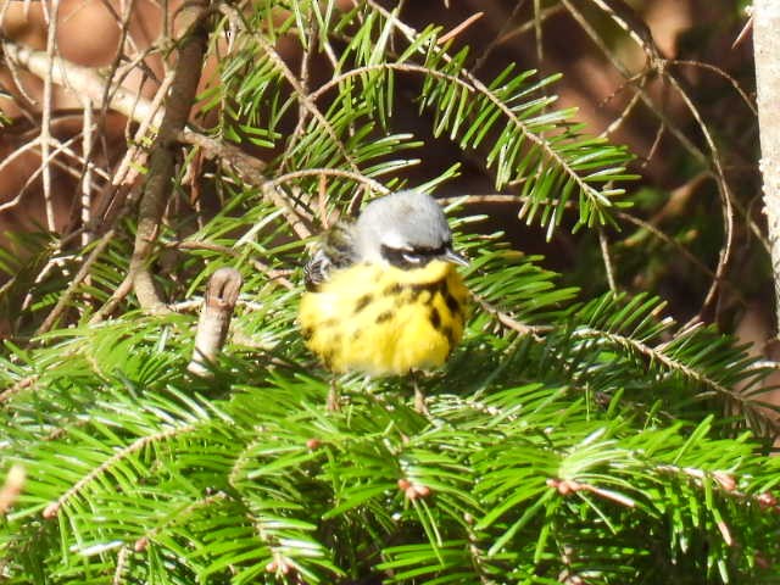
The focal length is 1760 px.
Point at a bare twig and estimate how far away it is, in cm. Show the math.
Position in the image: (215, 319)
Edges: (199, 375), (230, 268)
Apparent size = sqrt((230 - 199)**2 + (375 - 268)**2) = 111 px
Physical size ~ 3.4 cm
Distance = focal length * physical size / apparent size = 1760 * 3.4 / 111 = 53.9 cm
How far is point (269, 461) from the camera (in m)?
0.473
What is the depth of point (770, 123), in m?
0.583
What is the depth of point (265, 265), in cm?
64.6
